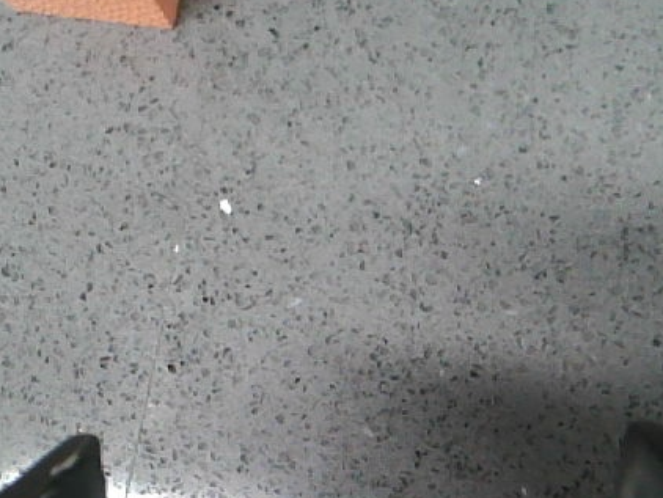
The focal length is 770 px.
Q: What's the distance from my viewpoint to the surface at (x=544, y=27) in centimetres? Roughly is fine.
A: approximately 26 centimetres
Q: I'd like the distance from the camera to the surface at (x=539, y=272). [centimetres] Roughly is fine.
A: approximately 24 centimetres
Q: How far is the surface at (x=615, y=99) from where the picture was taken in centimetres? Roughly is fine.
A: approximately 25 centimetres
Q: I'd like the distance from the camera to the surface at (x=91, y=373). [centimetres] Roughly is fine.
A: approximately 25 centimetres
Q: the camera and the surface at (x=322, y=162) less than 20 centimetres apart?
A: no
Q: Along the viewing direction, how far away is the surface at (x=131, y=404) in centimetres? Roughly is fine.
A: approximately 25 centimetres
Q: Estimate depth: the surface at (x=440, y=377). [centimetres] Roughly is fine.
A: approximately 24 centimetres
